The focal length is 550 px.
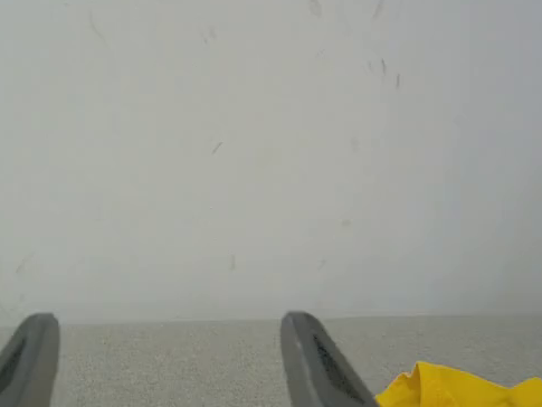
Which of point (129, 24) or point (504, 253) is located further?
point (504, 253)

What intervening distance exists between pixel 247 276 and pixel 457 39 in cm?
33.0

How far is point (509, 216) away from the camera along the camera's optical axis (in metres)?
0.70

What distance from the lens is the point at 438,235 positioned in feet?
2.25

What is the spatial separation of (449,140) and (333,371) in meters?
0.59

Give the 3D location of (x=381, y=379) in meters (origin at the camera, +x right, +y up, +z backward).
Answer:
(0.078, -0.127, -0.405)

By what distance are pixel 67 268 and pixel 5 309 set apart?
8.6cm

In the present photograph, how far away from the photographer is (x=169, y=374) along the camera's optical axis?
0.38 m

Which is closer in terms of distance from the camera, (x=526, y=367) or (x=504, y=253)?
(x=526, y=367)

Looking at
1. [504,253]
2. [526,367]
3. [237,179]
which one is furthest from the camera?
[504,253]

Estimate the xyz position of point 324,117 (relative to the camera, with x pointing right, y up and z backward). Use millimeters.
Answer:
(53, 88, -597)

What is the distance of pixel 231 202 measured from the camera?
0.60 meters

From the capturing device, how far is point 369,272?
0.68m

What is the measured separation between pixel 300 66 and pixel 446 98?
0.17 metres

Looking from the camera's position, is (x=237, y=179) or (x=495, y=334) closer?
(x=495, y=334)

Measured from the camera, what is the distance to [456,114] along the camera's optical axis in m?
0.64

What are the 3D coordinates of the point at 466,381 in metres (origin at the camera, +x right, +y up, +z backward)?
(0.121, -0.112, -0.358)

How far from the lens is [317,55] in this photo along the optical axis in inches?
22.47

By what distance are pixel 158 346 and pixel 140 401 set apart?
83mm

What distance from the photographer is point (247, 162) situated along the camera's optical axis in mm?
591

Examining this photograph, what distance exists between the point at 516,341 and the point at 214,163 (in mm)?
325

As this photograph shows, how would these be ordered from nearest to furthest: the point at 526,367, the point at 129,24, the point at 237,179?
the point at 526,367 → the point at 129,24 → the point at 237,179

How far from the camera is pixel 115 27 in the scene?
0.51m
